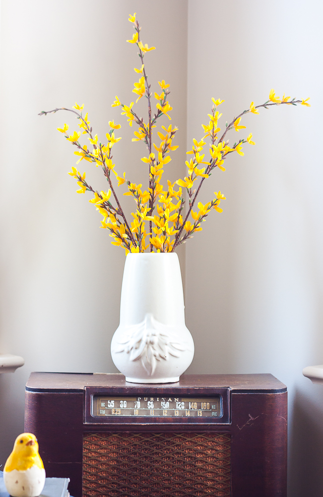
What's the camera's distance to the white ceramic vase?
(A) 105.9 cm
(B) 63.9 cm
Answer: (A) 105.9 cm
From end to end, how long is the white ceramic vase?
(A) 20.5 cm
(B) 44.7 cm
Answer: (A) 20.5 cm
